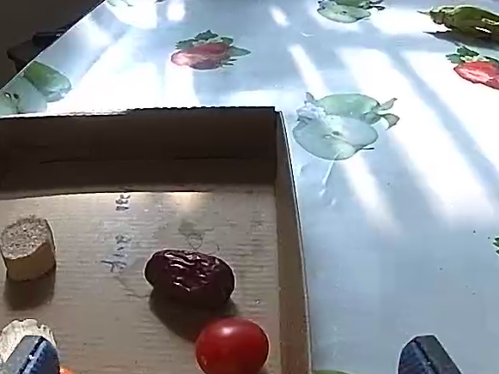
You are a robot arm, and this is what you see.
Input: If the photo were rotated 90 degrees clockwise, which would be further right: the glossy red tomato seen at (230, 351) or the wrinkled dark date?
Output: the wrinkled dark date
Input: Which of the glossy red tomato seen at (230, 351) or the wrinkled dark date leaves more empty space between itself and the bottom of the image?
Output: the wrinkled dark date
